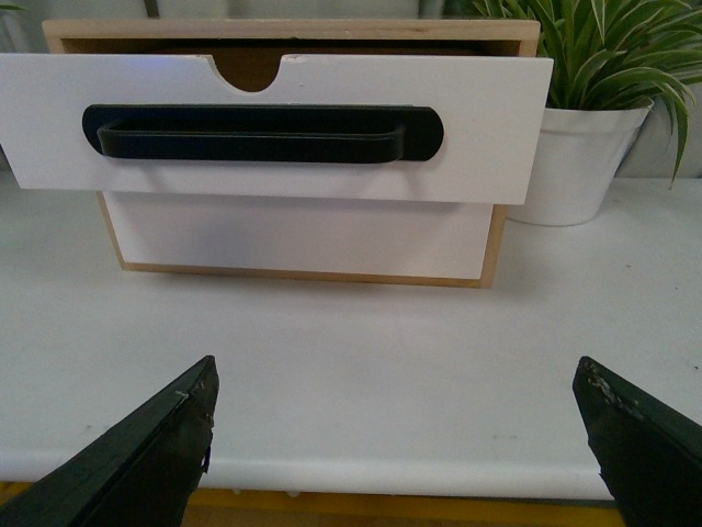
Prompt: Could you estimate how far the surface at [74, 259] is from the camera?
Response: around 17.0 in

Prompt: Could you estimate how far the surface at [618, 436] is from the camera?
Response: around 3.4 in

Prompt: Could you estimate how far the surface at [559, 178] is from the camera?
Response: around 18.4 in

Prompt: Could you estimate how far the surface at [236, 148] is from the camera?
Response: around 9.5 in

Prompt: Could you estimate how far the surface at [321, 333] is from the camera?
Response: around 13.4 in

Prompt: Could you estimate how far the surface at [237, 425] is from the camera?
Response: around 10.4 in

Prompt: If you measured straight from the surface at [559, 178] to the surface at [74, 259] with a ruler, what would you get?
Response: around 20.1 in

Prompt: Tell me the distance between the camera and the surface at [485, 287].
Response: around 15.5 in

